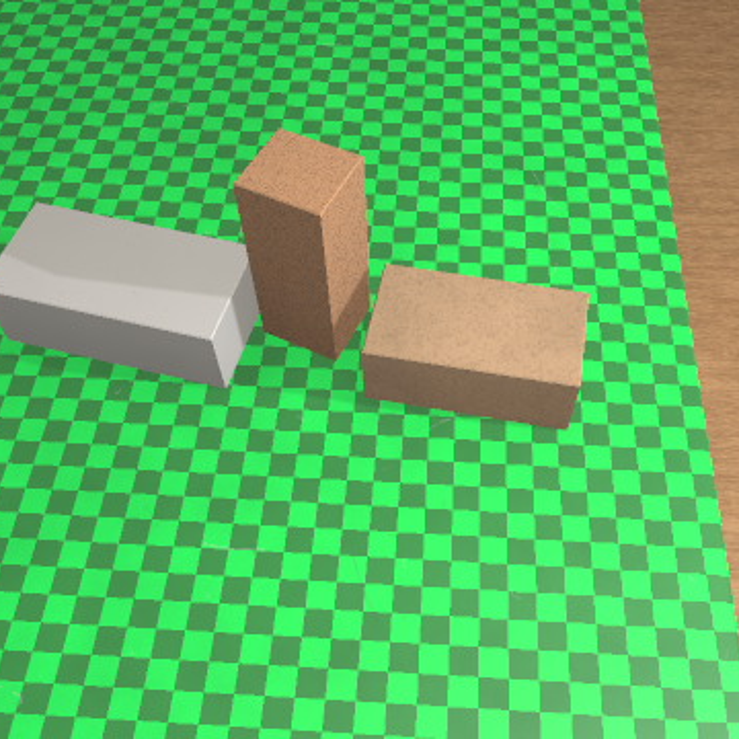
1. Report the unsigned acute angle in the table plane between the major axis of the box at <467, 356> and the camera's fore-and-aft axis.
76°
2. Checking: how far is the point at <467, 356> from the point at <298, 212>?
4.4 inches
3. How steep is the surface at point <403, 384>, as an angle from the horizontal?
90°
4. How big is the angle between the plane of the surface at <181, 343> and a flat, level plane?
89°
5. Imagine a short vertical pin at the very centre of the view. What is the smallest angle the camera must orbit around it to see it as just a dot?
34°
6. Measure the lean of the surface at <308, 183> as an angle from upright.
90°
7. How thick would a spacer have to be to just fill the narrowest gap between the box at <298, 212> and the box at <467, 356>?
0.4 inches
